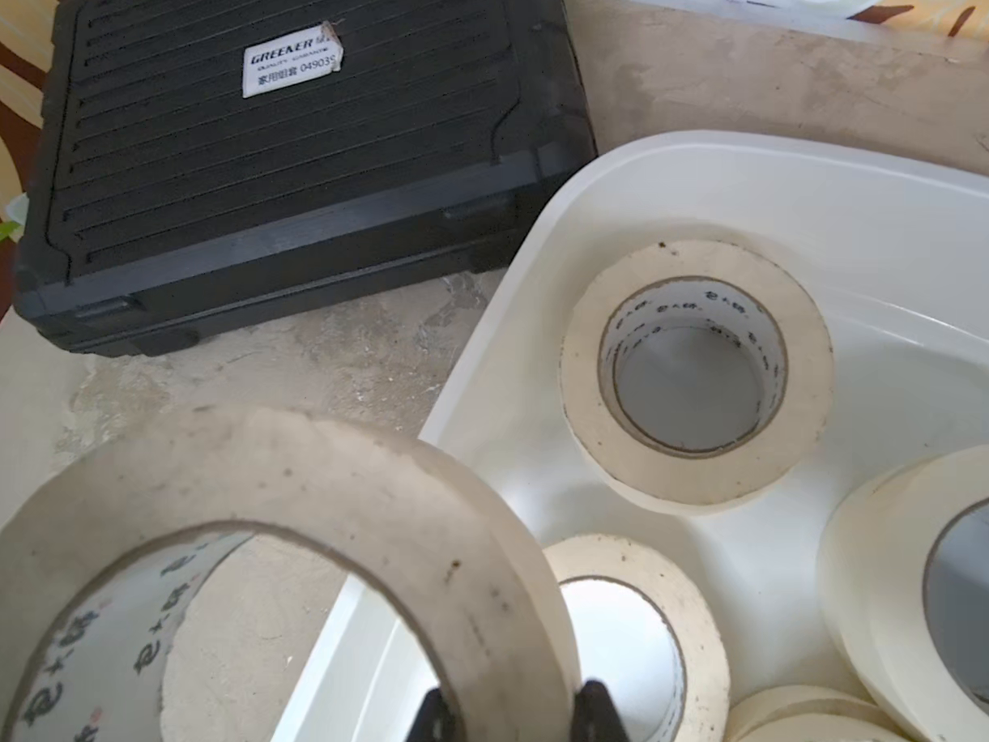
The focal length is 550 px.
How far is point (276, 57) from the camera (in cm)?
34.5
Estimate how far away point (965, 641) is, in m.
0.25
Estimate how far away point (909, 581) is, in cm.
20.1
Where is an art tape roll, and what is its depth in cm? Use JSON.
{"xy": [696, 371], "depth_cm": 31.0}
